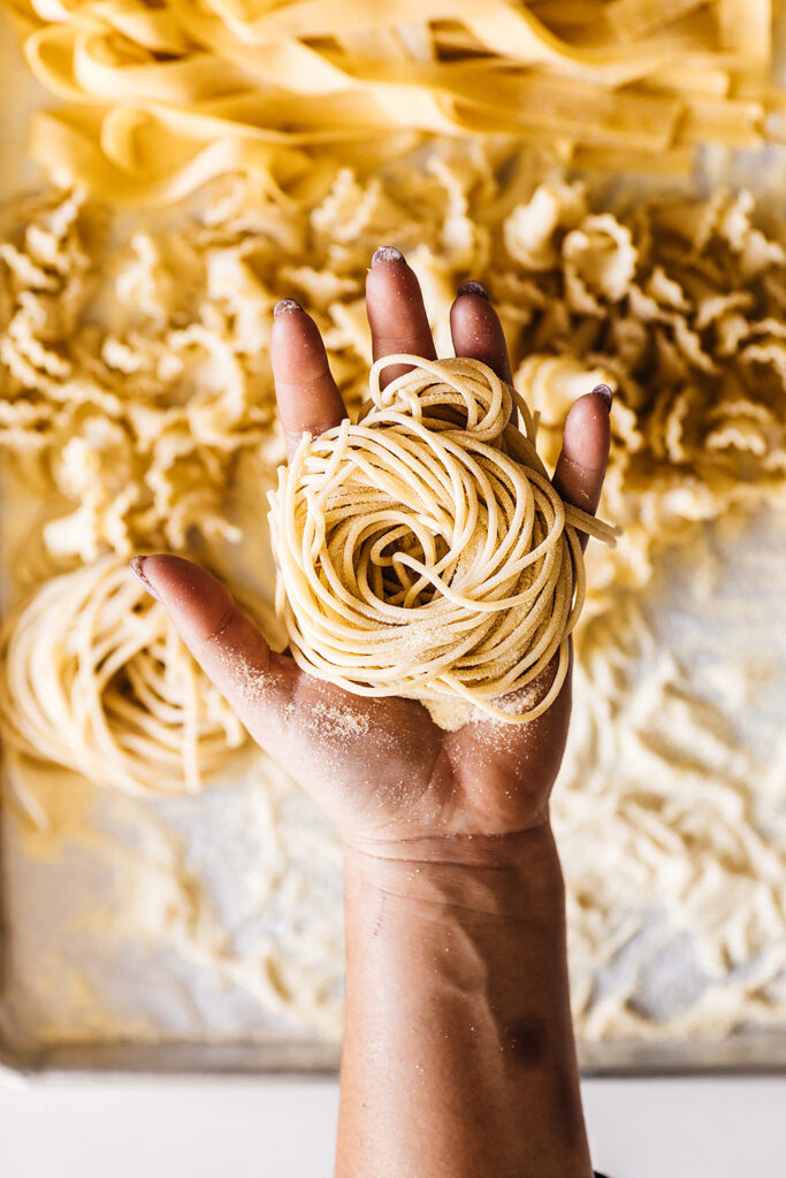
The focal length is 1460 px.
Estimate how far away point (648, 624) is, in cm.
57.2
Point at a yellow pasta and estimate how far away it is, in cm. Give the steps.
Position in the image: (429, 545)
Opposite edges: (390, 358), (489, 716)
Span in pixels = √((489 - 390)² + (716 - 358)²) = 371 px
Physical span ≈ 10.5 cm
Depth = focal length × physical span / span in pixels = 1460 × 10.5 / 371 = 41.3 cm
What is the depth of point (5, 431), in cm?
56.6
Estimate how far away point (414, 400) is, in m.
0.415
